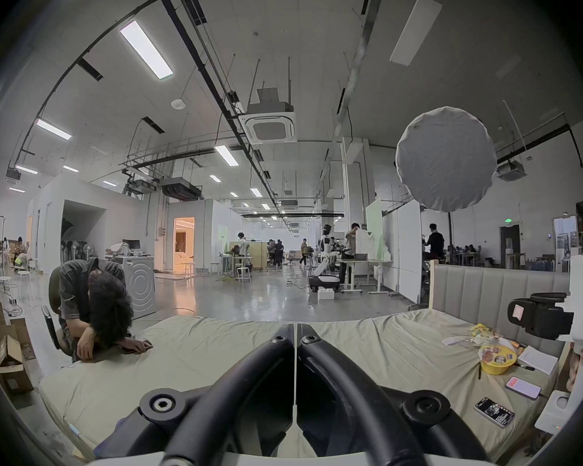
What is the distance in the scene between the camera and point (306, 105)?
488.7cm

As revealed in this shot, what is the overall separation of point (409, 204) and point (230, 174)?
271.05 inches

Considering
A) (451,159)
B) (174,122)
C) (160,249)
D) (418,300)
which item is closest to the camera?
(451,159)

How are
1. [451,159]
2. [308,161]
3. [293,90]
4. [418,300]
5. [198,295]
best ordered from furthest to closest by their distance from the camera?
[308,161] → [293,90] → [198,295] → [418,300] → [451,159]

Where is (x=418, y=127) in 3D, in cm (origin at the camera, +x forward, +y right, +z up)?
(99.6, 86.3, 74.1)

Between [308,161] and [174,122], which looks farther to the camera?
[308,161]

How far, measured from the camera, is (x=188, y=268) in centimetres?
661.2

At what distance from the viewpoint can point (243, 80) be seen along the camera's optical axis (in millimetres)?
3805

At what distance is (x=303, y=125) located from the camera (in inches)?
230.88

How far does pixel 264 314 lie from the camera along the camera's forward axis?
275.1 centimetres

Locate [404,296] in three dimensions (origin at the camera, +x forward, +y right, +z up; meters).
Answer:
(3.247, 2.248, -1.249)

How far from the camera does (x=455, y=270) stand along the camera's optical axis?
94.7 centimetres

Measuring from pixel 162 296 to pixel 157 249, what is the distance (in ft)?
13.022

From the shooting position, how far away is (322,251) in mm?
4385

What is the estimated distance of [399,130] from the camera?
17.376ft

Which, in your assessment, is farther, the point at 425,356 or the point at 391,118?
the point at 391,118

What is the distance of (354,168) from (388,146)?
1859 mm

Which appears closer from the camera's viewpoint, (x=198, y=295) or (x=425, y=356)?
(x=425, y=356)

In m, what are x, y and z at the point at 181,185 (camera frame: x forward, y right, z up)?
(6.070, -3.973, 1.753)

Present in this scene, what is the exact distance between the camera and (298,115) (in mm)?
5327

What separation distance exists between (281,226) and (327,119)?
14.376ft

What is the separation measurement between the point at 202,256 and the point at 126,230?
126.81 inches

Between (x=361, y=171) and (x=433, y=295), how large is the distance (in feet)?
19.873
